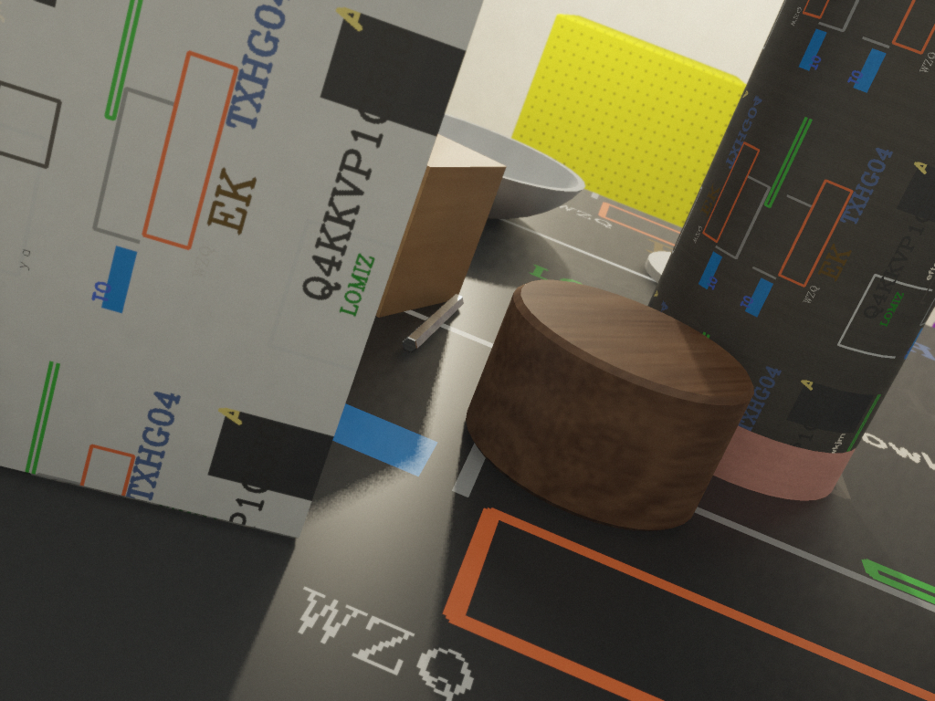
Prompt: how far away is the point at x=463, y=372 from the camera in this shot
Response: Approx. 26.9 cm.

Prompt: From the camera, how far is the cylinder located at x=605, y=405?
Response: Approx. 20.8 cm.

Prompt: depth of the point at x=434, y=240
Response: Approx. 29.0 cm.

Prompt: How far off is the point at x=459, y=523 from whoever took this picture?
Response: Approx. 19.9 cm.

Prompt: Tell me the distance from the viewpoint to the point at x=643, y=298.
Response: Approx. 40.2 cm.

